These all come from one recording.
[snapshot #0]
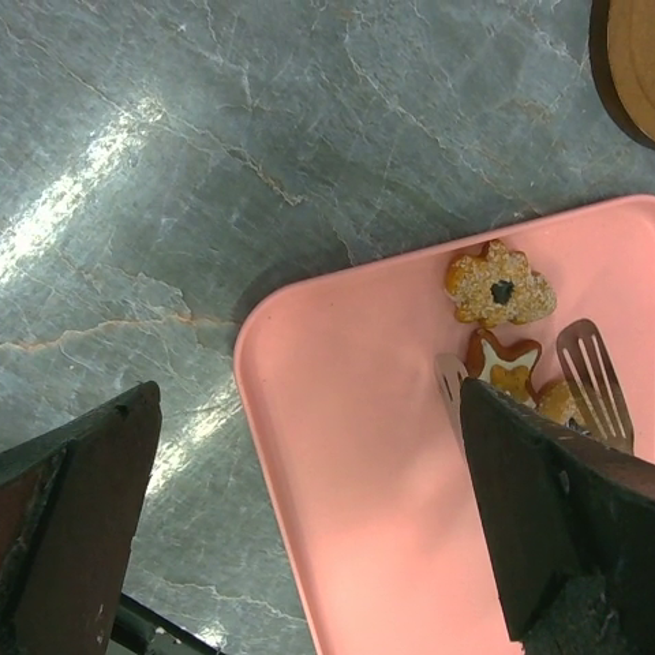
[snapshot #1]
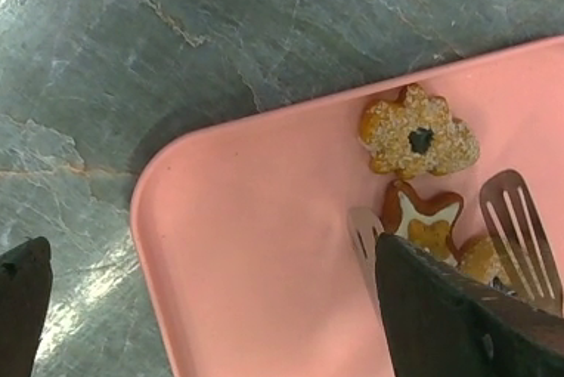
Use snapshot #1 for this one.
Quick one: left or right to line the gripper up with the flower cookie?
right
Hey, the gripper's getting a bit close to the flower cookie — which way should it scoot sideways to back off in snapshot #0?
left
